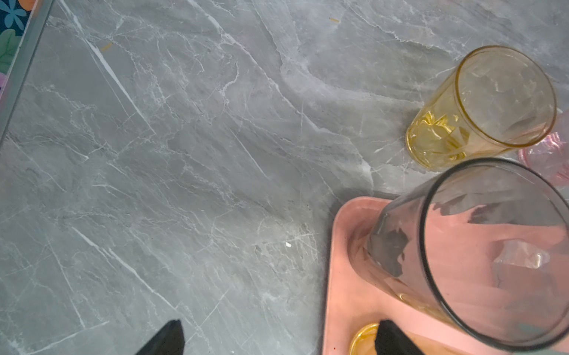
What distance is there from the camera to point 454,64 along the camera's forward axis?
321 millimetres

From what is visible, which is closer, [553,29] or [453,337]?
[453,337]

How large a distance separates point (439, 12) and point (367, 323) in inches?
14.56

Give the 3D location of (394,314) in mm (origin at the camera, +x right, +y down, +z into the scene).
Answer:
(106, 124, 235)

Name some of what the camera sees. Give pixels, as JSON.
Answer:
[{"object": "yellow glass", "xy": [481, 106]}]

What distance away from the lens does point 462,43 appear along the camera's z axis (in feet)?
1.082

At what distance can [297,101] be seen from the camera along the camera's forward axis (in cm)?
29.1

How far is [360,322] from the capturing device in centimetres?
23.1

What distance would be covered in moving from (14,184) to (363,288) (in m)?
0.356

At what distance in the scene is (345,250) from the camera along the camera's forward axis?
24.7 cm

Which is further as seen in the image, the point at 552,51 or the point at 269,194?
the point at 552,51

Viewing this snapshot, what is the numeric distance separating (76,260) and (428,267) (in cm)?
28.8

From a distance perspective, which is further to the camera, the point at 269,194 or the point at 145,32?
the point at 145,32

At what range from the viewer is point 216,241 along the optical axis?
244 millimetres

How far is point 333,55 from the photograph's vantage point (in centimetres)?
31.1

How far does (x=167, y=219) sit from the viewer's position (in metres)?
0.246

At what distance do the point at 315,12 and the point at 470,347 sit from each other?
0.384 metres

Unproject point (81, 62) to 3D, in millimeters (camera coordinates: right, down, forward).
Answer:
(-225, -118, 283)
